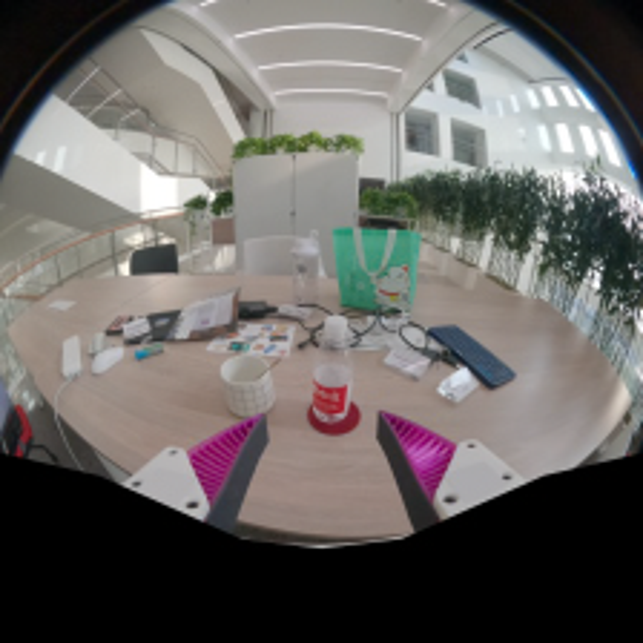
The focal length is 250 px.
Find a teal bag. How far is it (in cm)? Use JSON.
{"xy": [377, 268], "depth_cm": 71.9}
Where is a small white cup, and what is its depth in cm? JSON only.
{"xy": [248, 394], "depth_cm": 36.7}
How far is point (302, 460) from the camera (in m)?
0.316
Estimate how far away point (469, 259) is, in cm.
324.7
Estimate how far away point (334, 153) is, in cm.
245.4
